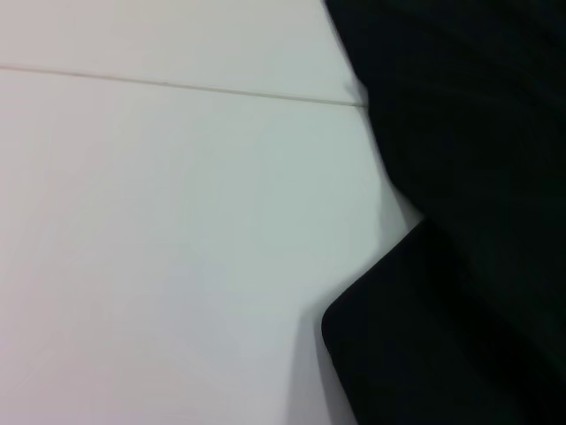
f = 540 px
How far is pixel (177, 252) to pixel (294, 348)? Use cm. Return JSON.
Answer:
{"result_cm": 7.2}
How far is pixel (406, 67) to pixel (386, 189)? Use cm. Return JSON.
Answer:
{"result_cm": 13.1}
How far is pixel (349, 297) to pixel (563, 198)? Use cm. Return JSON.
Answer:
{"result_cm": 17.3}
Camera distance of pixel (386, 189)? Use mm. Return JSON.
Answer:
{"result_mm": 321}
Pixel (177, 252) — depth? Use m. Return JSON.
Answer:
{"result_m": 0.259}
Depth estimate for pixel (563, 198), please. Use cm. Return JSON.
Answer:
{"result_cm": 34.2}
